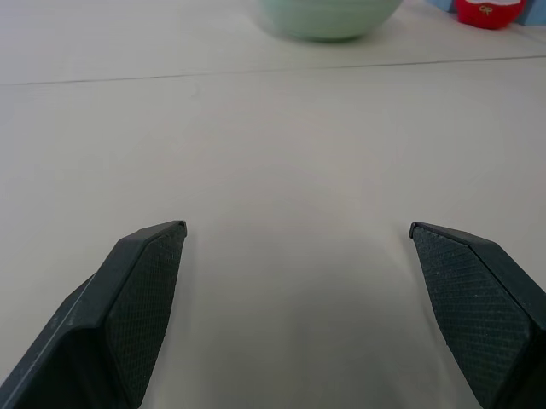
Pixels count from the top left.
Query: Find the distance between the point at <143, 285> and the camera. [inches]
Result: 2.8
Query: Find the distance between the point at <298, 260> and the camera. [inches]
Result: 4.1
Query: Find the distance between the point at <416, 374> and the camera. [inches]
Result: 3.3
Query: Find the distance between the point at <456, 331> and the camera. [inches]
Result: 3.0
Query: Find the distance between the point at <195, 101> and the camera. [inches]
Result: 7.1
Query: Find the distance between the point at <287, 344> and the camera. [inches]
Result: 3.5
